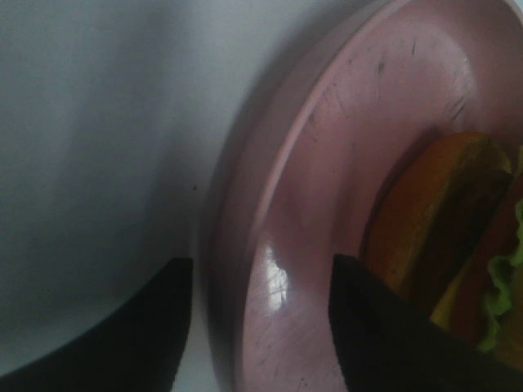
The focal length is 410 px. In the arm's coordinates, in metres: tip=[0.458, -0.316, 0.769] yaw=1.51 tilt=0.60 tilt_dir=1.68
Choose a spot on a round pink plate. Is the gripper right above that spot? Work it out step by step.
Round pink plate: at (278, 205)
Where the gripper would land: (246, 274)
Error right in the picture ≈ 0.012 m
Error up in the picture ≈ 0.020 m
Picture right, in the arm's axes = (cos(yaw), sin(yaw)) = (cos(1.51), sin(1.51)) = (0.061, 0.998)
Picture up, in the arm's axes = (-sin(yaw), cos(yaw)) = (-0.998, 0.061)
Move = error right * picture right + error up * picture up = 0.012 * (0.061, 0.998) + 0.020 * (-0.998, 0.061) = (-0.019, 0.013) m
New position = tip + move = (0.458, -0.316) + (-0.019, 0.013) = (0.439, -0.303) m
Distance to move = sqrt((-0.019)^2 + 0.013^2) = 0.023 m
Lined up (within 0.02 m)? 0.023 >= 0.02, so no
